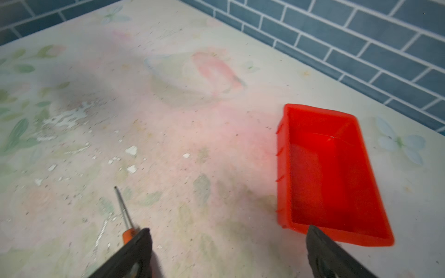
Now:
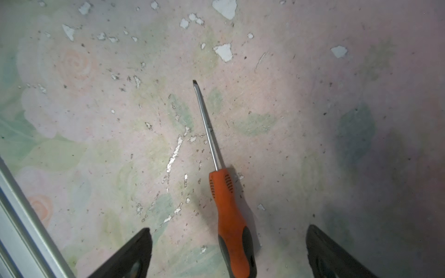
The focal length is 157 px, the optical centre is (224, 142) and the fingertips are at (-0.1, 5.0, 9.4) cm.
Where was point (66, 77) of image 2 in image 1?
[29, 207]
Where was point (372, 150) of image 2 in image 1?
[212, 193]
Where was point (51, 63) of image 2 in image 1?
[20, 201]
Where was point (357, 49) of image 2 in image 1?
[194, 152]
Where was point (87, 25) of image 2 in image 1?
[51, 175]
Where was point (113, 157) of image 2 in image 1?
[55, 250]
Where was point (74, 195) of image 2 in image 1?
out of view
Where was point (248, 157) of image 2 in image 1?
[148, 218]
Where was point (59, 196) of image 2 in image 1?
out of view
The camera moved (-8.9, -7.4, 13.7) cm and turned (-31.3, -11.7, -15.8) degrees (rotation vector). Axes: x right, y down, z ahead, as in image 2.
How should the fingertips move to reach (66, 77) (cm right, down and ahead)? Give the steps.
In image 1: (29, 207)
Lens distortion: small, but non-square pixels can throw off triangulation
Estimated depth ≈ 14.3 cm
Right of the camera ≈ -14.5 cm
Down from the camera ≈ -5.6 cm
Offset = (right, down, depth) − fingertips = (-14.5, -5.6, 14.3) − (-0.1, 5.0, 9.4) = (-14.4, -10.6, 4.9) cm
Between the fingers? no
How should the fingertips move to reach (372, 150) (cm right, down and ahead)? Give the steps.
In image 1: (212, 193)
Lens distortion: small
Corrected for the turn = (212, 193) rotated by (31.3, 11.7, 15.8) degrees = (243, 105)
Shift in x = 243 − 372 = -129 px
Pixels from centre = 243 − 224 = 19 px
Depth = (focal length × move right − pixels from centre × move ahead) / shift = (157 × (-8.9) − 19 × 13.7) / (-129) = (-1397.3 − 260.3) / (-129) = -1657.6 / (-129) = 12.8 cm
Right of the camera = (x − centre x) × depth / focal length = (372 − 224) × 12.8 / 157 = 12.1 cm
Down from the camera = (y − centre y) × depth / focal length = (150 − 142) × 12.8 / 157 = 0.7 cm
Offset = (right, down, depth) − fingertips = (12.1, 0.7, 12.8) − (-0.1, 5.0, 9.4) = (12.2, -4.3, 3.4) cm
Between the fingers? no
